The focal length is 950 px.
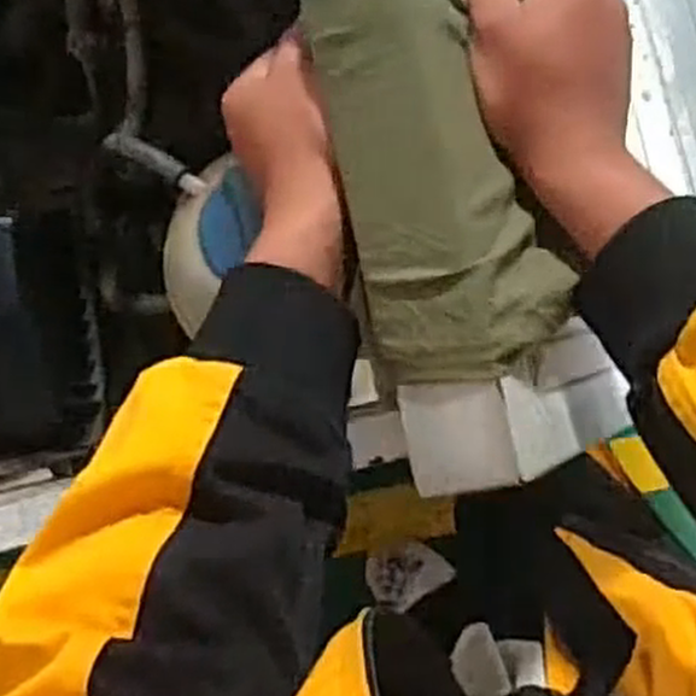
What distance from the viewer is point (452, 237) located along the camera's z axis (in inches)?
15.05

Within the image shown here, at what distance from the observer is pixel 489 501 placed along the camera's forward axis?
0.665 m

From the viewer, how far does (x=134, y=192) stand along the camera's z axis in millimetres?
841

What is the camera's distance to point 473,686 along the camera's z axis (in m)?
0.464

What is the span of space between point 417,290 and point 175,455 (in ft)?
0.382

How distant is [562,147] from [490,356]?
97mm

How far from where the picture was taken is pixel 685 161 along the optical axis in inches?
23.00

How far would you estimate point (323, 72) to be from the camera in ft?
1.335

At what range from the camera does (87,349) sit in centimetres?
70.8

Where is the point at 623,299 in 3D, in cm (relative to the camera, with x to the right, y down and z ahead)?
(11.5, -2.0, 39.1)

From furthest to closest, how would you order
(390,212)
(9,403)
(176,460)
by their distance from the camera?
(9,403)
(390,212)
(176,460)

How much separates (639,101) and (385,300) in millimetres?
285

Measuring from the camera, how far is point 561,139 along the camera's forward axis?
398mm

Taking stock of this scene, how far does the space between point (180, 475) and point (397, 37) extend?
19.2cm

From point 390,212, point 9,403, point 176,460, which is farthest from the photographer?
point 9,403

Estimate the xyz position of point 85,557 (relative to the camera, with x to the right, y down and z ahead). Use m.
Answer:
(-0.093, 0.073, 0.361)

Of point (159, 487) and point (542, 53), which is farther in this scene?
point (542, 53)

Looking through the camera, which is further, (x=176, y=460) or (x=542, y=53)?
(x=542, y=53)

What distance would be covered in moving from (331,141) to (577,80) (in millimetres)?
112

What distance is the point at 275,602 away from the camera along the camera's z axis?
0.369m

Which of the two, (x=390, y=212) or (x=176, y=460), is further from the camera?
(x=390, y=212)

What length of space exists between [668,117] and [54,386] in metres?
0.453

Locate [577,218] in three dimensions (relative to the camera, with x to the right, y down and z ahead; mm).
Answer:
(97, -55, 395)
